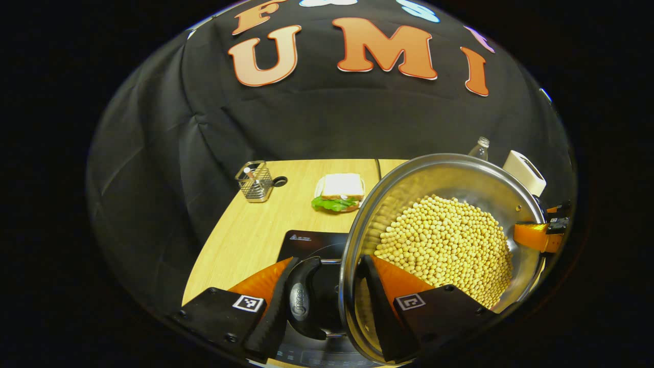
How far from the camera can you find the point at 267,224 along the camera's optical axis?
381mm

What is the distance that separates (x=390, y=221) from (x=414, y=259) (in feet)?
0.194

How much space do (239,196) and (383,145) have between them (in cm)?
54.7

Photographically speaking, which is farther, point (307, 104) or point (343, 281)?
point (307, 104)

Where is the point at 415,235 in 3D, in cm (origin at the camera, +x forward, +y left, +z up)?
(16.6, -9.7, -6.4)

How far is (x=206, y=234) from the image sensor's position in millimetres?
575

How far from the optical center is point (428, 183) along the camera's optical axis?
183 millimetres

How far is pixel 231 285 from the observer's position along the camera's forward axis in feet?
0.769

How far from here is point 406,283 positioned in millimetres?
82

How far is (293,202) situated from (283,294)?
368mm

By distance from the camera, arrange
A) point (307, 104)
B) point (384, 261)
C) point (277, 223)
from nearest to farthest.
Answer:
1. point (384, 261)
2. point (277, 223)
3. point (307, 104)

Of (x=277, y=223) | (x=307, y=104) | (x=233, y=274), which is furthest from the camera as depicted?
(x=307, y=104)

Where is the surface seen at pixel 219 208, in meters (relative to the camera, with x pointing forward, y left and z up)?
(0.652, 0.526, -0.113)

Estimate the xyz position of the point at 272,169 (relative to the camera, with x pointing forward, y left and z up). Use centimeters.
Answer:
(58.9, 21.7, 7.6)

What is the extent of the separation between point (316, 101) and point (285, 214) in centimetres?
42.8

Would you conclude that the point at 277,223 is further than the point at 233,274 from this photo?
Yes

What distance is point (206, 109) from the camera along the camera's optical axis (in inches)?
19.02

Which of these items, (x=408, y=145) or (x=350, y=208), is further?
(x=408, y=145)

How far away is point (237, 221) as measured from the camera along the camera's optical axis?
0.386 m

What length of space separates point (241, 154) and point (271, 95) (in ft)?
1.175

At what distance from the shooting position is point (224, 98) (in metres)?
0.492

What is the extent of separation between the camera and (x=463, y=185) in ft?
0.580

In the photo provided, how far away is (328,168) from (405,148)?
1.035 ft
